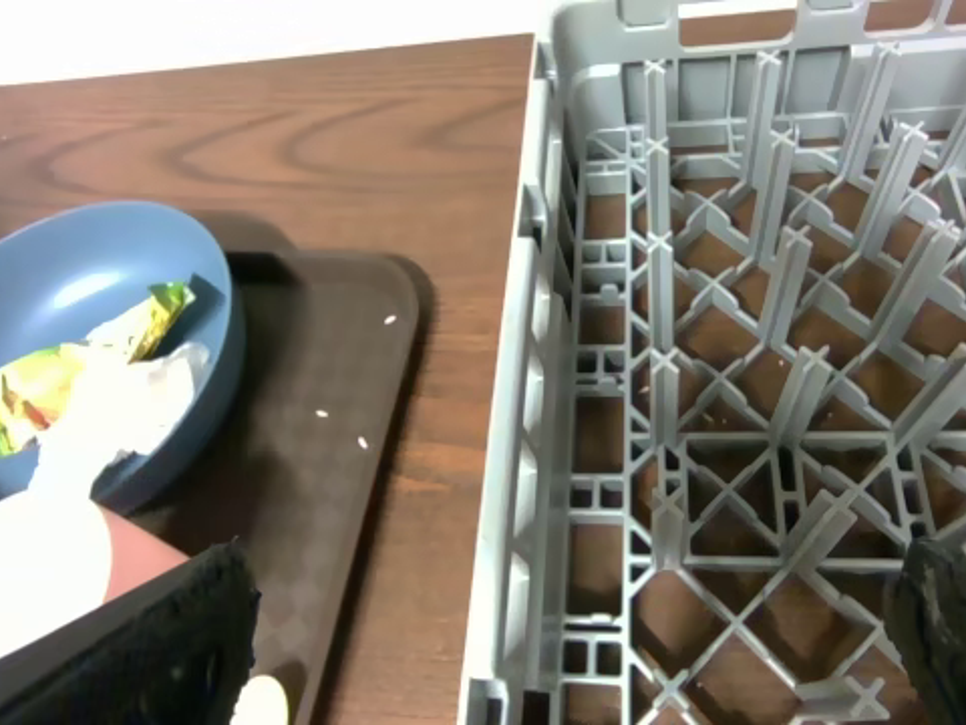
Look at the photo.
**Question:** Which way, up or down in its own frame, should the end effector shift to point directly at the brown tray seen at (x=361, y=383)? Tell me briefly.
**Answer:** The gripper should go down.

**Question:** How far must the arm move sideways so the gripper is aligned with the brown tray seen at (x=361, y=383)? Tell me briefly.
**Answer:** 11.1 centimetres to the left, approximately.

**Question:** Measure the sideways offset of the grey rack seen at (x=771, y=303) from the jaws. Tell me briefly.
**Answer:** My estimate is 9.1 centimetres to the right.

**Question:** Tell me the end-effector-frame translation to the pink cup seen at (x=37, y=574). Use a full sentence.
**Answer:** Move 18.3 centimetres to the left, 9.0 centimetres down and 10.0 centimetres forward.

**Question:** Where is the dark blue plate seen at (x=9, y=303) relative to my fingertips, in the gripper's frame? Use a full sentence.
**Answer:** It's 32.8 centimetres to the left, 5.6 centimetres down and 28.5 centimetres forward in the gripper's frame.

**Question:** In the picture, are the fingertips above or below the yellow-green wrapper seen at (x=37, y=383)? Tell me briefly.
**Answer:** In the picture, the fingertips are below the yellow-green wrapper seen at (x=37, y=383).

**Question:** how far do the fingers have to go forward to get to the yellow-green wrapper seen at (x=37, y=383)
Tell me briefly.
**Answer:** 23.1 centimetres or so.

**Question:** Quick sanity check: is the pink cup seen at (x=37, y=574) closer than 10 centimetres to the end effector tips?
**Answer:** No.

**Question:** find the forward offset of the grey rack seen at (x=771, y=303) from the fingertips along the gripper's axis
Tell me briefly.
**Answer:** Around 20.3 centimetres forward.

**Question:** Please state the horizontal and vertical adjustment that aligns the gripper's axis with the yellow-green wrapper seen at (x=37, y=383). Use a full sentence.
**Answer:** It's 27.9 centimetres to the left and 8.2 centimetres down in the gripper's frame.

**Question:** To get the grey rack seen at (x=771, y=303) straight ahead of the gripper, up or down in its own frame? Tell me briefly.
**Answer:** It's down.

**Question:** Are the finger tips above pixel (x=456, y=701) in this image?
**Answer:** Yes.

